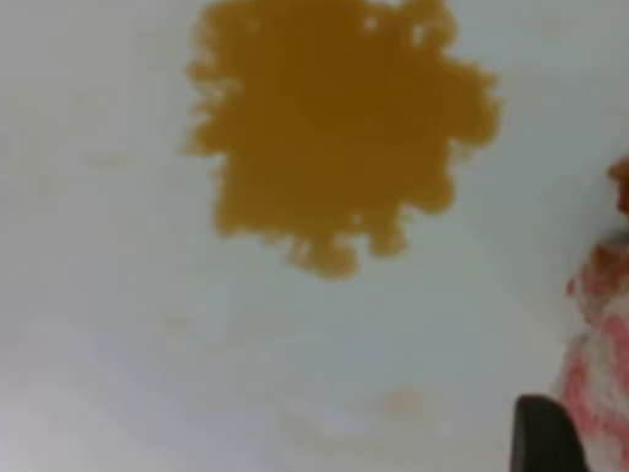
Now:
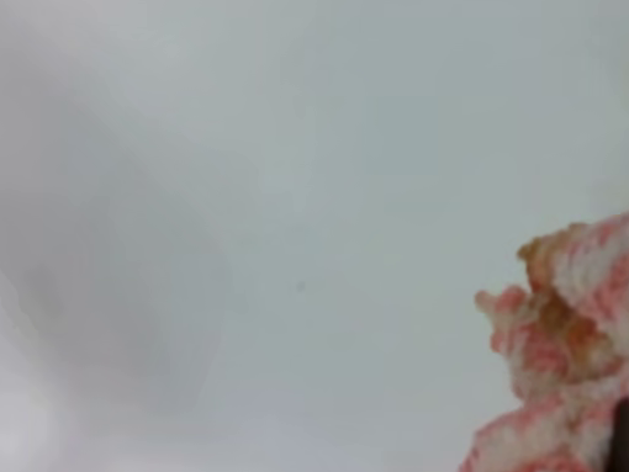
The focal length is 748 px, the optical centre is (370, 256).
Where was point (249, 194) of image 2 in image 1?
out of view
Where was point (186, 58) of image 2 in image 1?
out of view
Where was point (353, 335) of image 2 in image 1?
[55, 122]
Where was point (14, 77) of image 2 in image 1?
out of view
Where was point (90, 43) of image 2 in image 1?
out of view
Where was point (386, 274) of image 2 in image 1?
[72, 52]
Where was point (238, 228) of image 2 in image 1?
out of view
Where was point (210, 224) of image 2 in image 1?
out of view
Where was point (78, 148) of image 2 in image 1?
out of view
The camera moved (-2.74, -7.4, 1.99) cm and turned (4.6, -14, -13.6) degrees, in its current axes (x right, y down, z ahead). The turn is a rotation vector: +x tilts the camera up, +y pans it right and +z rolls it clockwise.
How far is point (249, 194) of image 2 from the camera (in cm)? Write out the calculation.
In image 1: out of view, so can't triangulate
Depth by eye ~ 30.8 cm
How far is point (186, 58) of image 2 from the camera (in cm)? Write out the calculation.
In image 1: out of view, so can't triangulate
Depth by eye ~ 32.8 cm
